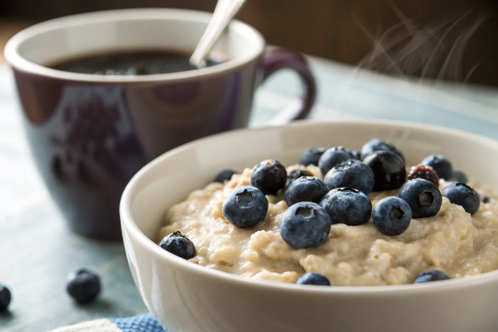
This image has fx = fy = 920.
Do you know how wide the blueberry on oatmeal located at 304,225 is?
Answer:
The real width of the blueberry on oatmeal located at 304,225 is roughly 1.5 cm.
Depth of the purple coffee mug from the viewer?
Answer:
In camera coordinates, the purple coffee mug has a depth of 33.7 cm.
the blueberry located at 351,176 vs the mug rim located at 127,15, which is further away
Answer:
Ranking the blueberry located at 351,176 and the mug rim located at 127,15 by depth, the farther comes out as the mug rim.
